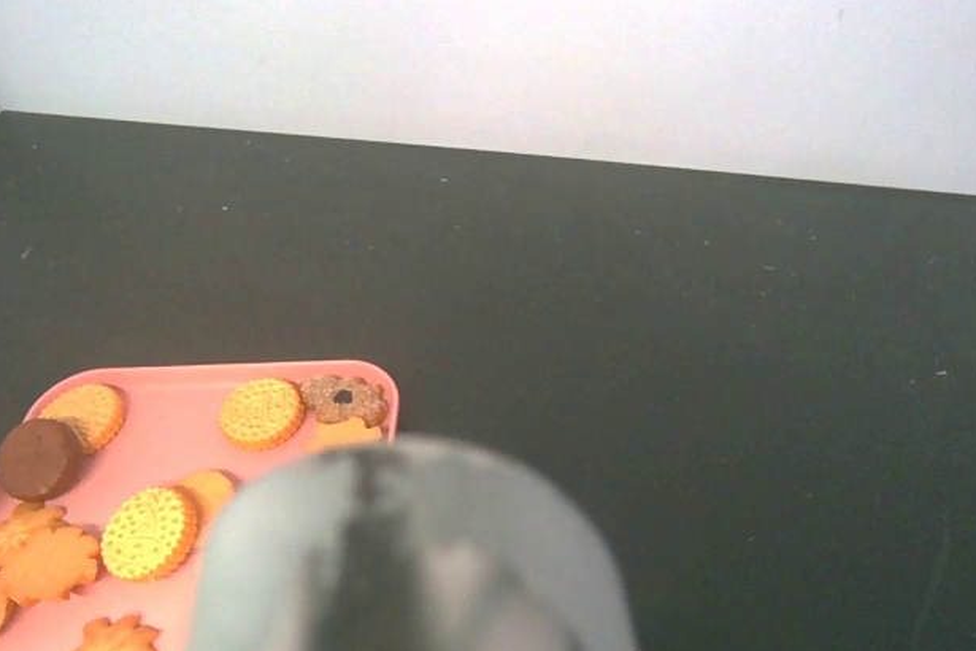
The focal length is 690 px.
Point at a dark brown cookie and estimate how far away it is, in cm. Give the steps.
Pixel: (37, 464)
Endpoints: (39, 419), (39, 499)
Size in the image = 499 - 419 = 80 px
Physical size ~ 4.3 cm
Distance from the camera = focal length * physical size / size in the image = 690 * 4.3 / 80 = 37.1 cm
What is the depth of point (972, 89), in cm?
46.4
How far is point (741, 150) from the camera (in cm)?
53.8
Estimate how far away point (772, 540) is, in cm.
32.6
